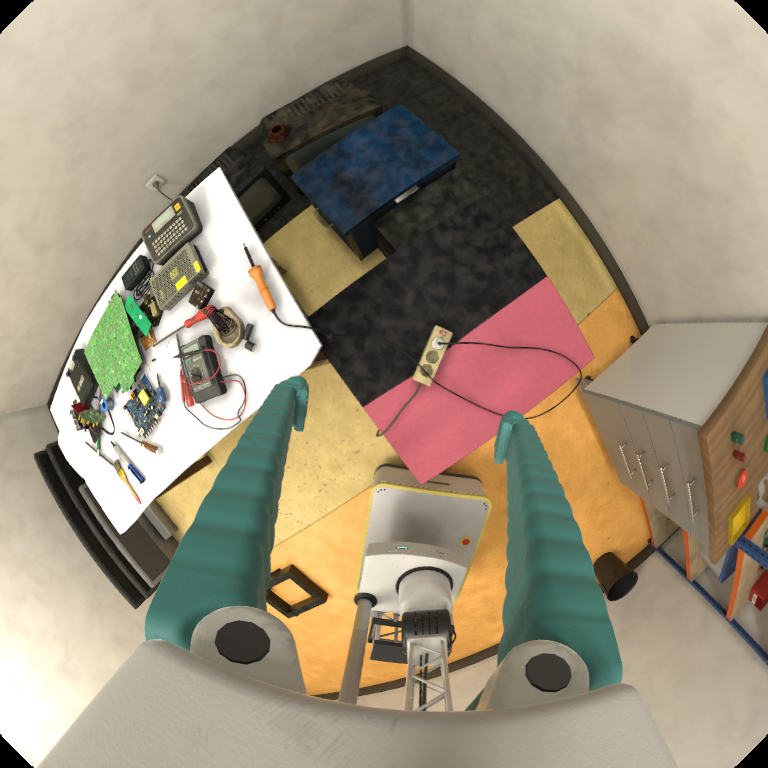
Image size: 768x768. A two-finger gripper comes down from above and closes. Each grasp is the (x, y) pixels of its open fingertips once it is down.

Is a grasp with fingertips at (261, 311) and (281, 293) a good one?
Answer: Yes

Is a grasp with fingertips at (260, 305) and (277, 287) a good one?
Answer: Yes

